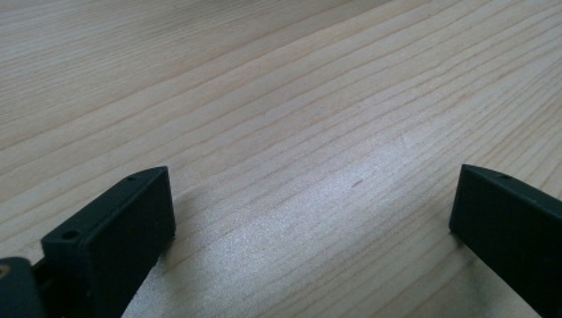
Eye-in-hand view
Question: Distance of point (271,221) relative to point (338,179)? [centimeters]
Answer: about 3.6 centimeters

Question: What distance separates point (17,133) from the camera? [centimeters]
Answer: about 14.0 centimeters

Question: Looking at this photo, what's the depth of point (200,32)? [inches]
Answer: about 6.8 inches

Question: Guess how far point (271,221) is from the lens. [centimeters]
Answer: about 12.1 centimeters

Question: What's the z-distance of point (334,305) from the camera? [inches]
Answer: about 4.2 inches

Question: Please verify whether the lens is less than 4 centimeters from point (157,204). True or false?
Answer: false

